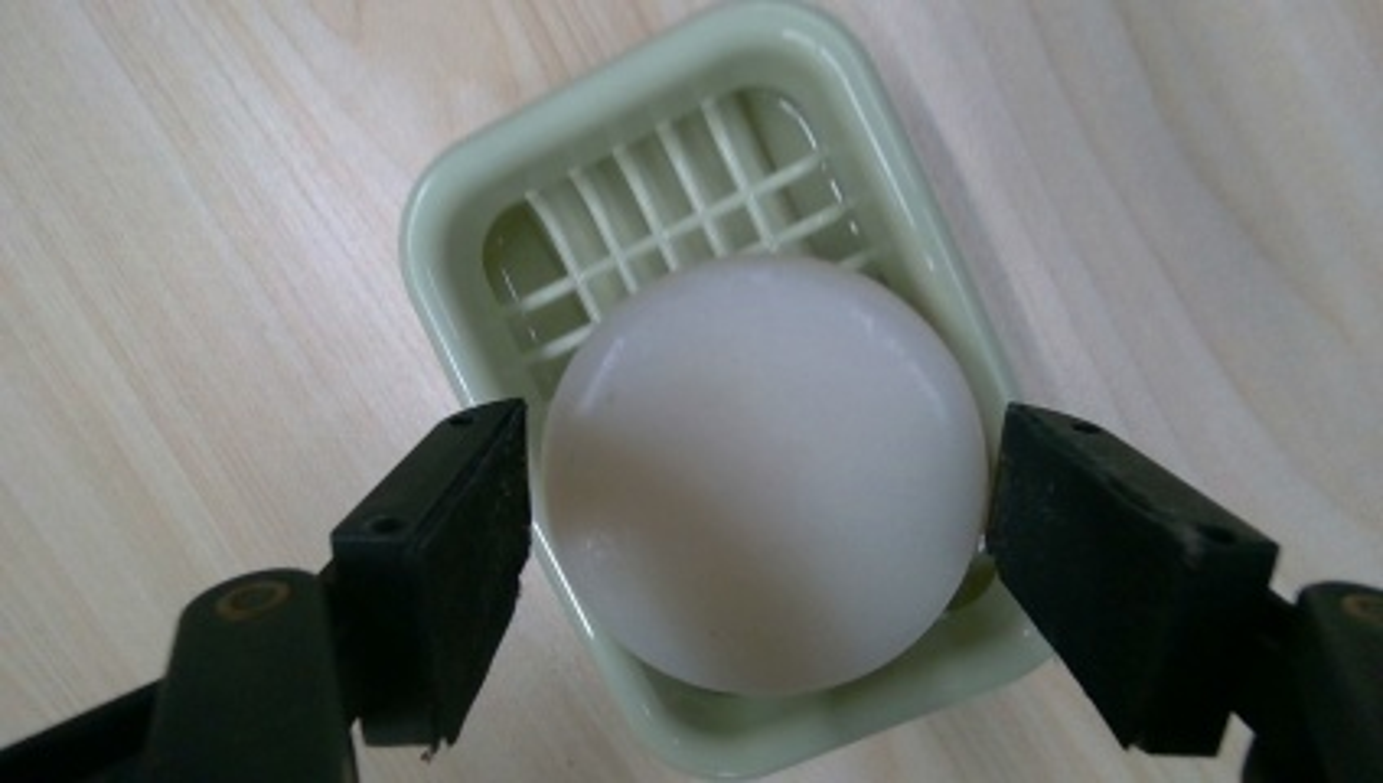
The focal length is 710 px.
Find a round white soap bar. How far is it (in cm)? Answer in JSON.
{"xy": [764, 468], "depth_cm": 7.6}
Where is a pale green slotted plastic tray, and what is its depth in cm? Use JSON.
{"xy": [719, 151], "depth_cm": 12.3}
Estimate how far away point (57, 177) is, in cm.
15.5
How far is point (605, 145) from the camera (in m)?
0.118
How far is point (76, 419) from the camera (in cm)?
16.3
